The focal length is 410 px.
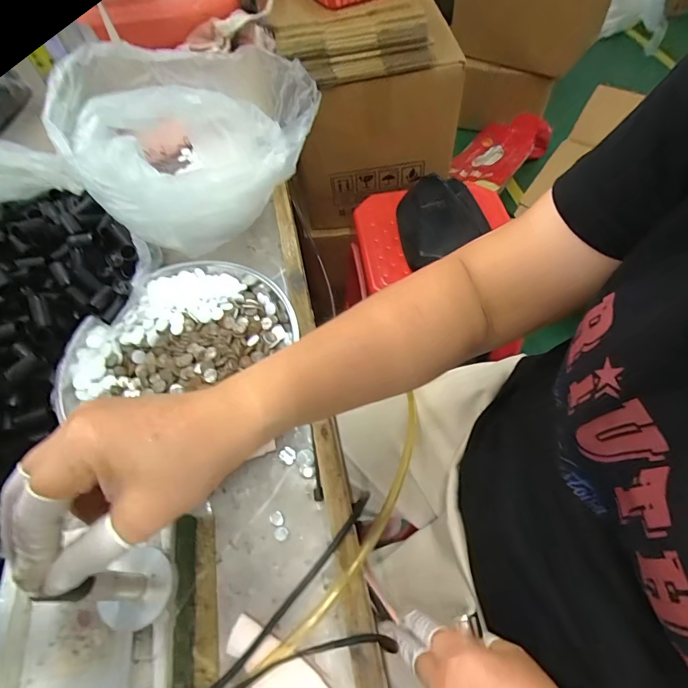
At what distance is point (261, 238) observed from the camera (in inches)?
20.82

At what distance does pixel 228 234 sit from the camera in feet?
1.621

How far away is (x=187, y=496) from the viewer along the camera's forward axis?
0.203 m

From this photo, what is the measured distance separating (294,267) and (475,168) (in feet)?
3.895

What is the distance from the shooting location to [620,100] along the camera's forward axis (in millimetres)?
1166

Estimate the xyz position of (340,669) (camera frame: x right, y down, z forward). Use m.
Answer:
(-0.002, 0.232, 0.294)

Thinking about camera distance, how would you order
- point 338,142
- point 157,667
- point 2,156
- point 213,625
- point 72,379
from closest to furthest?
point 157,667
point 213,625
point 72,379
point 2,156
point 338,142

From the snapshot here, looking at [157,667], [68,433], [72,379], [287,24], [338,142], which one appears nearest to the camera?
[68,433]

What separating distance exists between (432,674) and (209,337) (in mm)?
327

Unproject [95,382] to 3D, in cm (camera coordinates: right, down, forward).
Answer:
(-24.1, 3.7, 40.1)

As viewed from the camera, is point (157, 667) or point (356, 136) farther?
point (356, 136)

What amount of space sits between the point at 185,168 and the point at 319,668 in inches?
24.39

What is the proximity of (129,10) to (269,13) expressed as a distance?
201 millimetres

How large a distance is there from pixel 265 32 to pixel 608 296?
0.657 meters

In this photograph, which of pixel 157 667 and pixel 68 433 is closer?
pixel 68 433

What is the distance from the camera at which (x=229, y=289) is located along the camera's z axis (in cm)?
46.0

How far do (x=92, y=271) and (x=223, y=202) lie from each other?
152mm

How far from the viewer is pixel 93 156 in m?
0.425

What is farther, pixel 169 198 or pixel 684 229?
pixel 169 198

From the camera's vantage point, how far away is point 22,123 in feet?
2.224

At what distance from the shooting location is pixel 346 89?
0.672 meters

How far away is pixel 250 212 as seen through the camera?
49.5 centimetres

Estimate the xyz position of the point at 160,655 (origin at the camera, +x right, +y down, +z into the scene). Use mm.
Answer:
(-119, 203, 270)
